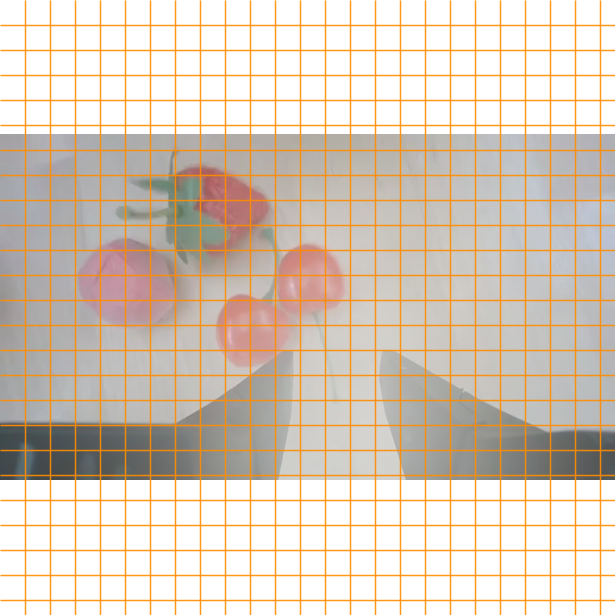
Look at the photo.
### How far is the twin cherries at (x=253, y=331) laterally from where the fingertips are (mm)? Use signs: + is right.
-29

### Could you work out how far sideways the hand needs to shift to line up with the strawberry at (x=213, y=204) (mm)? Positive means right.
-42

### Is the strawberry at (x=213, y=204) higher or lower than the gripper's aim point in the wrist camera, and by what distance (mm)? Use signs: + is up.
53

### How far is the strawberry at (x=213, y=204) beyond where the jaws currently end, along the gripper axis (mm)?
11

